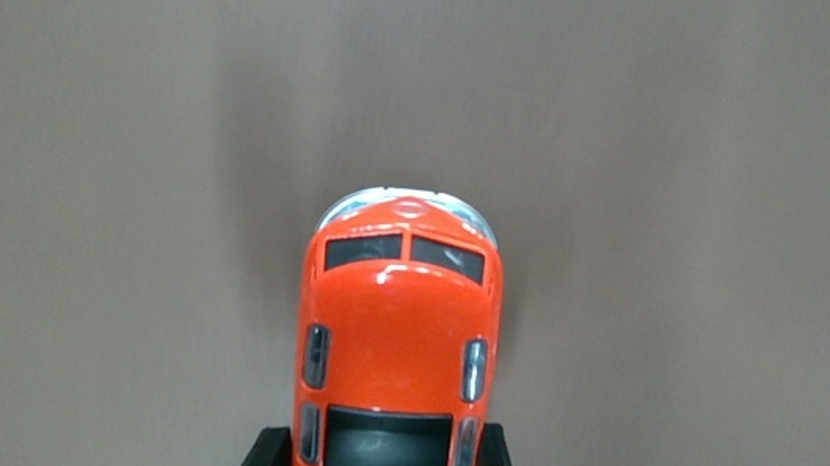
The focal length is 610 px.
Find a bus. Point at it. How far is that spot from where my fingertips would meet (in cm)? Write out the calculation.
Where the fingertips would meet: pixel (382, 457), depth ≈ 16.4 cm
Bus: pixel (404, 269), depth ≈ 13.0 cm
Forward = object depth - fingertip depth = 13.0 - 16.4 = -3.4 cm
Right of the fingertips ≈ 0.7 cm
Down from the fingertips ≈ -5.3 cm
Distance = √(forward² + right² + down²) = √((-3.4)² + 0.7² + (-5.3)²) = 6.3 cm
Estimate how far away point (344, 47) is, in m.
0.165
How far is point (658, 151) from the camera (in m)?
0.171
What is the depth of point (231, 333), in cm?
17.7
